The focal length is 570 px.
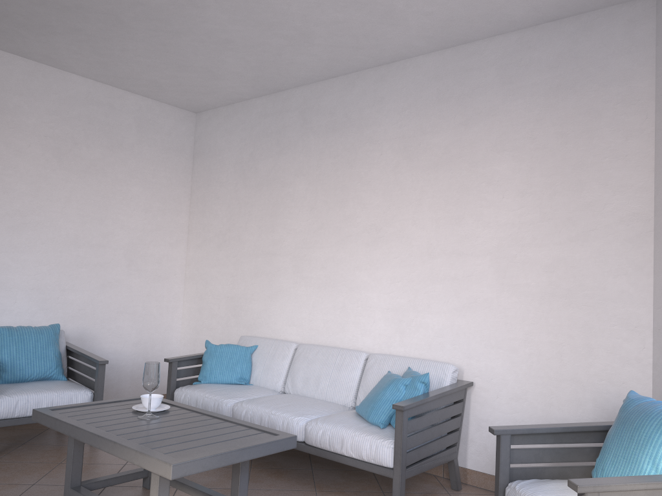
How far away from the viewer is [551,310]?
3381 millimetres

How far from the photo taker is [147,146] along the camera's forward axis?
5.40 meters

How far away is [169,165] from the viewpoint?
5586mm

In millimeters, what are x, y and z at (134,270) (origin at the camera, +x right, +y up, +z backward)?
(-1815, -212, -5287)

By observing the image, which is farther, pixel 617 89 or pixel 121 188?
pixel 121 188

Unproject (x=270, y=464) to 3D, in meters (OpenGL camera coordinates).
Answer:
(-0.40, -1.45, -3.82)

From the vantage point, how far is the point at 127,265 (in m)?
5.24

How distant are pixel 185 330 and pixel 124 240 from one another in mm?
1068

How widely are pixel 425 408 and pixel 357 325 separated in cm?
118

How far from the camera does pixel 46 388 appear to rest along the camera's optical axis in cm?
394

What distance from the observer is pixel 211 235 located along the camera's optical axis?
5.49 metres

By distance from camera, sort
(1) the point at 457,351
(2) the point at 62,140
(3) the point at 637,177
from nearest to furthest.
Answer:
(3) the point at 637,177, (1) the point at 457,351, (2) the point at 62,140

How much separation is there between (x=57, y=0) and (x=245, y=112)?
1.99m

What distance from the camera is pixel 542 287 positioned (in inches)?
135

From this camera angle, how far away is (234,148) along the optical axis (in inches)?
212

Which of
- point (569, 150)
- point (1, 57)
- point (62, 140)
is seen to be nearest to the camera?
point (569, 150)

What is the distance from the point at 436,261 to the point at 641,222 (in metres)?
1.27

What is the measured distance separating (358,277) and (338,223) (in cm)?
48

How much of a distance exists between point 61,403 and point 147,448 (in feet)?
6.03

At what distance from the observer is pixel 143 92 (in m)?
5.27

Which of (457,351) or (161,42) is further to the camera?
(161,42)

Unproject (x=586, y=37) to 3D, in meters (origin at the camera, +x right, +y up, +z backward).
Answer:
(1.51, 1.25, -3.39)
